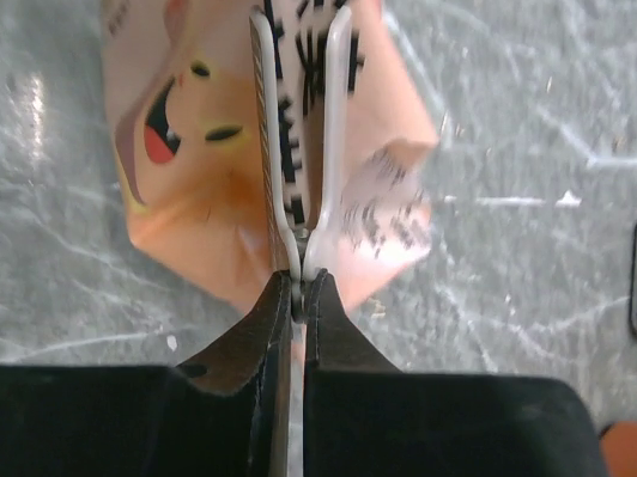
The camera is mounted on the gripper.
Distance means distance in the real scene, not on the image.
Pixel x=171, y=92 and pixel x=548, y=159 sit about 28 cm from each other.
Straight-line distance, pixel x=129, y=35 to pixel x=456, y=355: 27 cm.
Depth comparison of pixel x=548, y=159 and pixel x=171, y=92: the farther is pixel x=548, y=159.
The real-world distance between pixel x=407, y=80 and pixel x=232, y=147 is approximately 7 cm.
The image puts pixel x=232, y=147 at a depth of 17 cm.
The distance between the lens and pixel x=456, y=355 is 32 cm.
